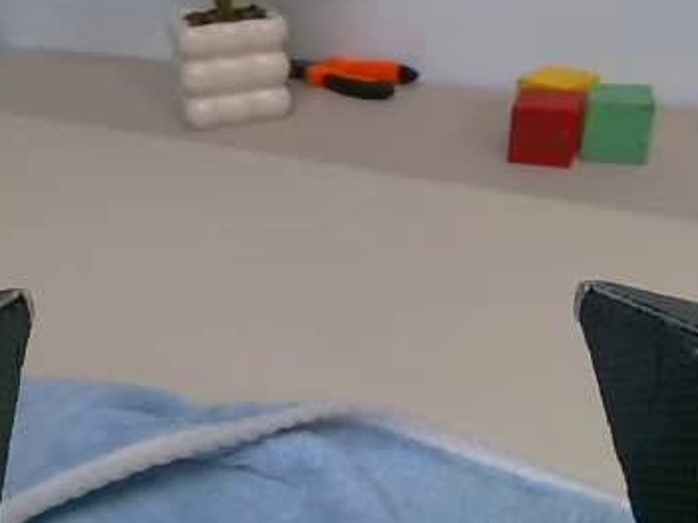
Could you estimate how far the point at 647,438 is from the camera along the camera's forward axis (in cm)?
9.1

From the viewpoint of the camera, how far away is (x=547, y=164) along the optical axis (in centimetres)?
52.5

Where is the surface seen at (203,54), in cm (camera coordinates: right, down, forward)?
(-11.0, -15.7, 59.0)

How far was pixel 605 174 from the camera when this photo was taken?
51.3 centimetres

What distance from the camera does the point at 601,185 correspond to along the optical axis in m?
0.498

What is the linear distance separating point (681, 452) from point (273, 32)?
0.558m

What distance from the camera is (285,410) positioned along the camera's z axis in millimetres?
273

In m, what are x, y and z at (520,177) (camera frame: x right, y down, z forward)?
(0.104, -0.052, 0.509)

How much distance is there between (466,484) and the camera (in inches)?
10.53

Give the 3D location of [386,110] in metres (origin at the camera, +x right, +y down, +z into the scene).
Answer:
(0.029, -0.120, 0.638)

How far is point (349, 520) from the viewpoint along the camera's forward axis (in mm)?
249

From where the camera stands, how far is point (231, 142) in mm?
587

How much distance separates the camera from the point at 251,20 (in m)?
0.592
